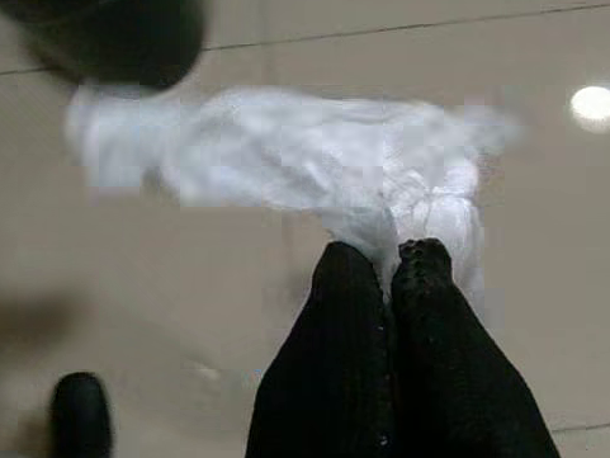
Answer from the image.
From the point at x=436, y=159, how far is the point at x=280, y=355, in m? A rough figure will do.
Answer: 0.06m
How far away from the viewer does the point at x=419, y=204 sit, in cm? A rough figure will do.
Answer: 10cm
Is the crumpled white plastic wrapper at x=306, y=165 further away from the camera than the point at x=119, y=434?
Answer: Nope
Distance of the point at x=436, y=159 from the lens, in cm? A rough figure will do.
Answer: 11cm
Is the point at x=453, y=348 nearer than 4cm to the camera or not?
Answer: Nope
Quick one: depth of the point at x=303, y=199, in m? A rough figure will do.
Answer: 0.11m
